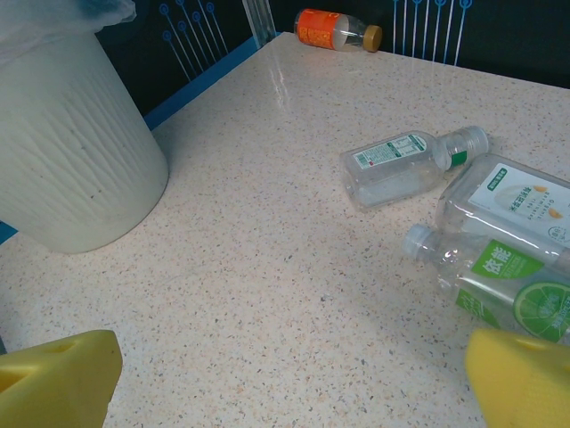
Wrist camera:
As the wrist camera sees it, which direction, left or right, brings the gripper toward contact with the lime label at (500, 262)?
right
Measuring horizontal pixel position from the image's left edge, is the white label at (525, 200) farther from that edge than the white cap at (419, 234)?
yes
Using pixel coordinates with the origin at the top-left corner, does the white cap at (419, 234) have a larger x value than the white label at (525, 200)?
no
If the green label at (466, 300) were dragged vertically to the bottom of the photo, would the bottom-right quarter contain it?
yes
